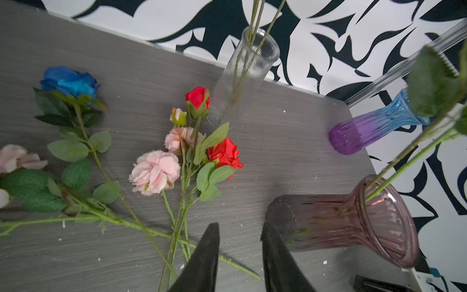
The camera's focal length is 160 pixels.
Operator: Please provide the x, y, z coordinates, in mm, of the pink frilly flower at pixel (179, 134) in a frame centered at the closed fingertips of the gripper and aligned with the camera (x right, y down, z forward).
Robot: (-110, -60, 205)
